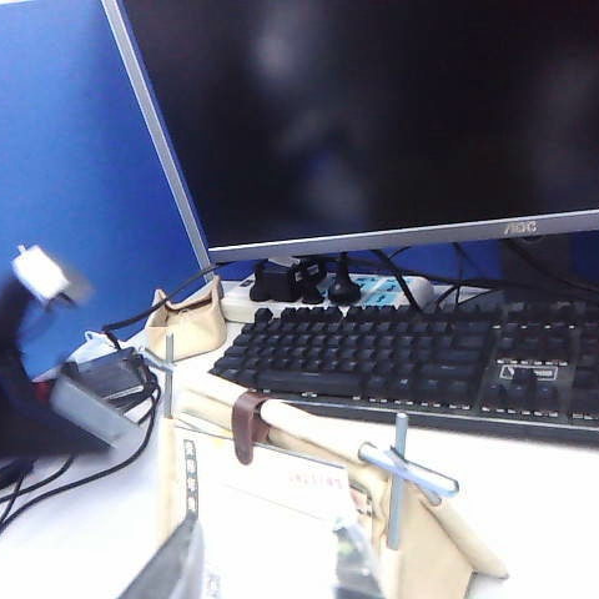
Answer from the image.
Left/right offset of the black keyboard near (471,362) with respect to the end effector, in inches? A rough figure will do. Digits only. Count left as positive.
-5
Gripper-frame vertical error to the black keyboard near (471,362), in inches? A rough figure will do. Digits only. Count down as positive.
8
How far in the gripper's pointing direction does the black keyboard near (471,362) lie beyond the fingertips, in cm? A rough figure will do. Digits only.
32
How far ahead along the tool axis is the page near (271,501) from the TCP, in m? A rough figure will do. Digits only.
0.14
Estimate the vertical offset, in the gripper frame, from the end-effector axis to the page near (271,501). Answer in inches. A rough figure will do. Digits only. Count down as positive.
7
